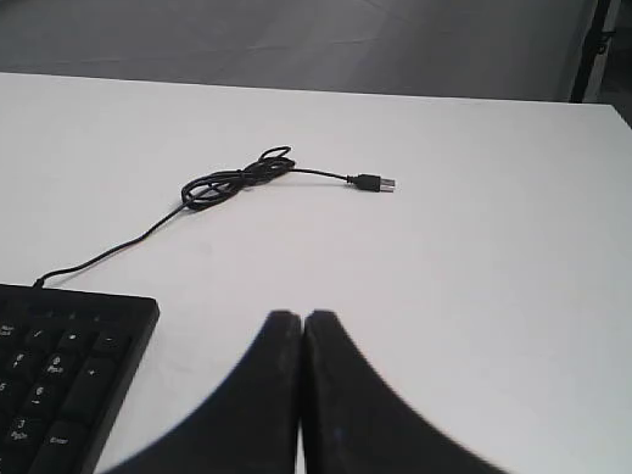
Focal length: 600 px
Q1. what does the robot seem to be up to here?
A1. it looks like it's getting ready to handle a keyboard or its usb cable on a white table.

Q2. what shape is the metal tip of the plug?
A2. a small flat rectangle

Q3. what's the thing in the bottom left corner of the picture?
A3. it's part of a black keyboard.

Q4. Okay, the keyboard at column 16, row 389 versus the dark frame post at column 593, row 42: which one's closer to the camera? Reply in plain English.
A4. For the keyboard at column 16, row 389 versus the dark frame post at column 593, row 42, closer to the camera is the keyboard.

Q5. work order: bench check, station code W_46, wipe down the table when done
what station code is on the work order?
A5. the station code is W_46.

